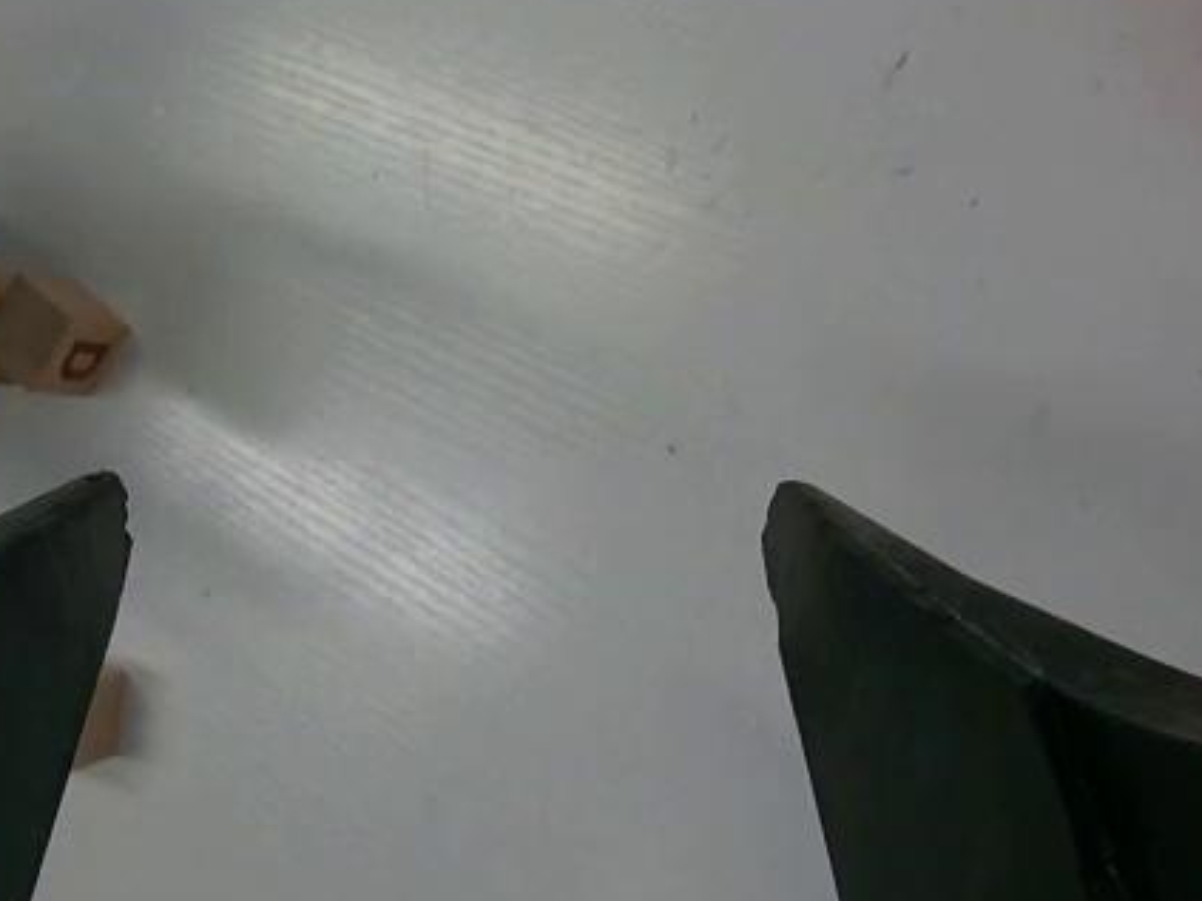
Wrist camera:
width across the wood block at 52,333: 0.040 meters.
